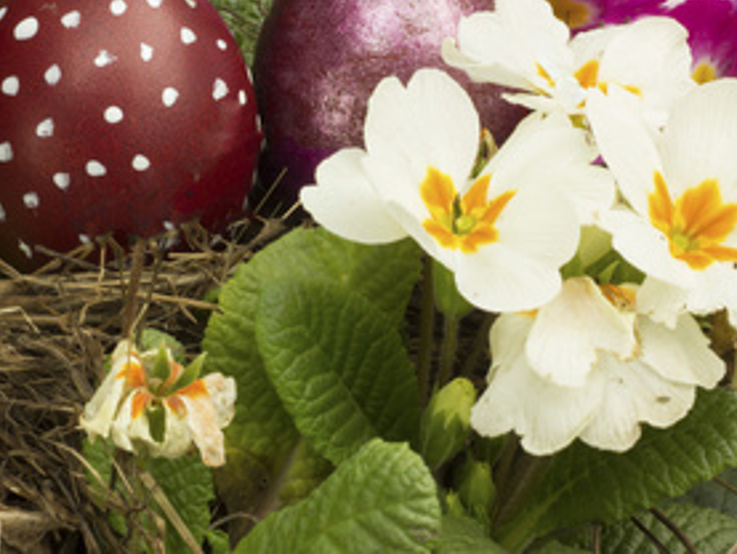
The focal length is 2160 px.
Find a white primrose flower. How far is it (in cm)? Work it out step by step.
Pixel: (461, 198)
Edge pixels: (336, 153), (586, 222)
Size in the image = sqrt((586 - 336)^2 + (222 - 153)^2) = 259 px
True size: about 3.3 cm
Distance = focal length * true size / size in the image = 2160 * 3.3 / 259 = 27.5 cm
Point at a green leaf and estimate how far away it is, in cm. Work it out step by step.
Pixel: (238, 355)
Edge pixels: (230, 510), (336, 238)
Size in the image = sqrt((336 - 230)^2 + (510 - 238)^2) = 292 px
True size: about 4.2 cm
Distance = focal length * true size / size in the image = 2160 * 4.2 / 292 = 31.1 cm
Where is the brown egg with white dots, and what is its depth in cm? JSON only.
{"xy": [99, 110], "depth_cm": 32.1}
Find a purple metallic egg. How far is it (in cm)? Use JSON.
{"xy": [363, 35], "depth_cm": 33.8}
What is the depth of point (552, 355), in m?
0.262
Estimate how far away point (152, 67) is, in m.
0.323
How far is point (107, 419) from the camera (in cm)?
26.6
